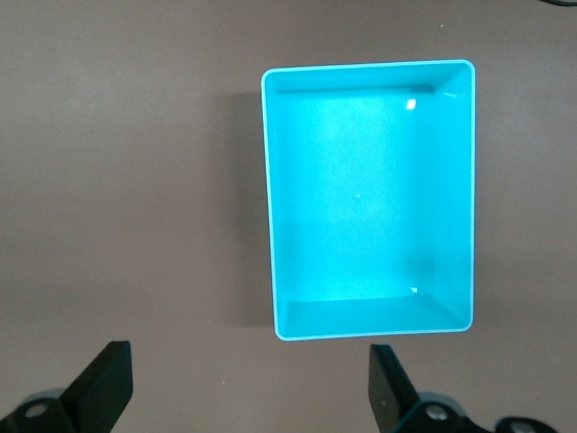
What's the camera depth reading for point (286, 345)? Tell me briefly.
Approximately 0.604 m.
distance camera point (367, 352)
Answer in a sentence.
The depth is 0.607 m.
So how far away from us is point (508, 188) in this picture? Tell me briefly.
Depth: 0.571 m.
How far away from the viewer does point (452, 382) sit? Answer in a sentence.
The depth is 0.616 m.
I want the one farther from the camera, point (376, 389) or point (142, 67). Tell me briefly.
point (142, 67)
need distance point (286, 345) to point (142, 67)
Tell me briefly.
Roughly 0.441 m in a straight line.
